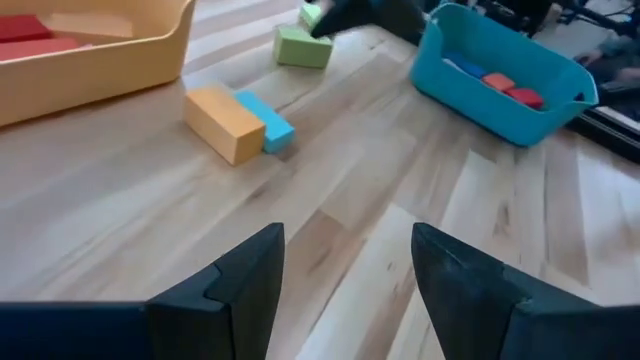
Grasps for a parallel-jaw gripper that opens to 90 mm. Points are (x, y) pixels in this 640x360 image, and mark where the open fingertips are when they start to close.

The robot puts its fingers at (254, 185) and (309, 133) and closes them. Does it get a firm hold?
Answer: No

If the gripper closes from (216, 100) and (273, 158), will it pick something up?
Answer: Yes

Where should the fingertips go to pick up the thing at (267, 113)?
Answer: [[206, 159], [277, 110]]

